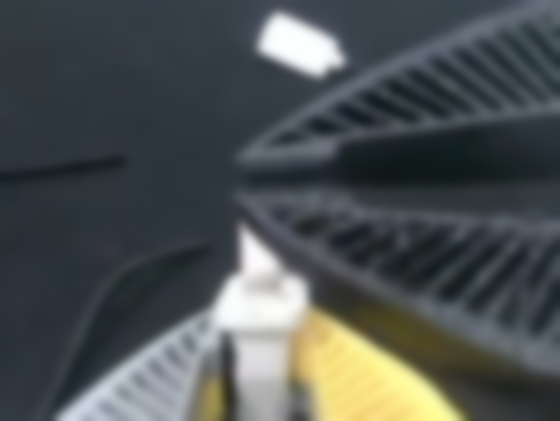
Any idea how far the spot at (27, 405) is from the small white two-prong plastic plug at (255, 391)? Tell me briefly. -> About 177 mm, straight-line.
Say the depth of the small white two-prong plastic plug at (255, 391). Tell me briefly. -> The depth is 123 mm.
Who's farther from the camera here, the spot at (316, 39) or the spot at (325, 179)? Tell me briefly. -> The spot at (316, 39), I'd say.
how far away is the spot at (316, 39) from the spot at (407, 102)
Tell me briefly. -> Around 372 mm.
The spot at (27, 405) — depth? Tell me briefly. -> Somewhere near 267 mm.
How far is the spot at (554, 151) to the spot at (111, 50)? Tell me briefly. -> Around 389 mm.
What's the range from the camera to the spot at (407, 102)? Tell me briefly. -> Roughly 104 mm from the viewpoint.
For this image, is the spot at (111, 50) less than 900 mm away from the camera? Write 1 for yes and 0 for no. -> 1
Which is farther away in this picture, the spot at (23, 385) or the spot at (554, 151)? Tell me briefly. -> Farther: the spot at (23, 385)
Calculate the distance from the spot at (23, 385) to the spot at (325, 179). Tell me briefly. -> Around 211 mm.
